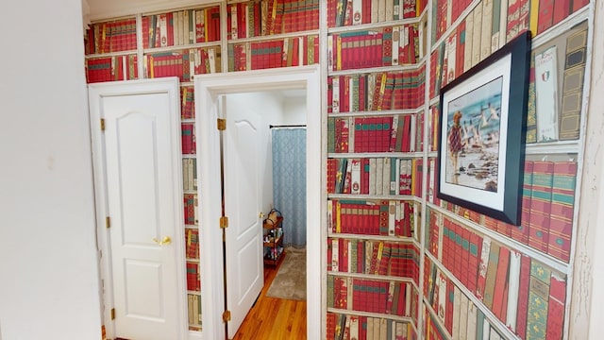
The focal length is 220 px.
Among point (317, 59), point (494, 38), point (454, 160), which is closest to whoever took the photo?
point (494, 38)

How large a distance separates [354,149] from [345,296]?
0.96m

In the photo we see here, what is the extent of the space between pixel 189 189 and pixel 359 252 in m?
1.29

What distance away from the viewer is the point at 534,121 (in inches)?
21.3

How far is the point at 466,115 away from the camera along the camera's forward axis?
789 mm

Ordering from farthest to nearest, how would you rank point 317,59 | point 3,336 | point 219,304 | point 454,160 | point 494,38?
point 219,304 > point 317,59 > point 454,160 > point 494,38 > point 3,336

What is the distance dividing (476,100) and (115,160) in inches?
88.3

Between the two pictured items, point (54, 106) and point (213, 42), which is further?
point (213, 42)

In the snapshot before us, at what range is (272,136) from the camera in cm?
326

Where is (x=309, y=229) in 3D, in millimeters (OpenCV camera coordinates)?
(47, 393, 1489)

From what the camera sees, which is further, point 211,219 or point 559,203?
point 211,219

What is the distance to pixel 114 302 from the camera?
1837 millimetres

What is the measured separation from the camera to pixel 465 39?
83cm

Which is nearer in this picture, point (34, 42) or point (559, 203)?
point (34, 42)

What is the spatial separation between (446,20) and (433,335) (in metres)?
1.45

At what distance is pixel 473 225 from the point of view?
77 cm

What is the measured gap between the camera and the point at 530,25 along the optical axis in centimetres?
56

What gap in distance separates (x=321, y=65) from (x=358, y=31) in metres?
0.29

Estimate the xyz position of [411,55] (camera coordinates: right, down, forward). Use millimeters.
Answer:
(642, -675, 1316)

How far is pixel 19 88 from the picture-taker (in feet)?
0.93

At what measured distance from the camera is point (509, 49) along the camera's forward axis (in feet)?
1.98

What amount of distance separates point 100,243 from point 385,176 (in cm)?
221

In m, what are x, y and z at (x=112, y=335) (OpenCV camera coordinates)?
(-1.55, 1.36, 1.83)
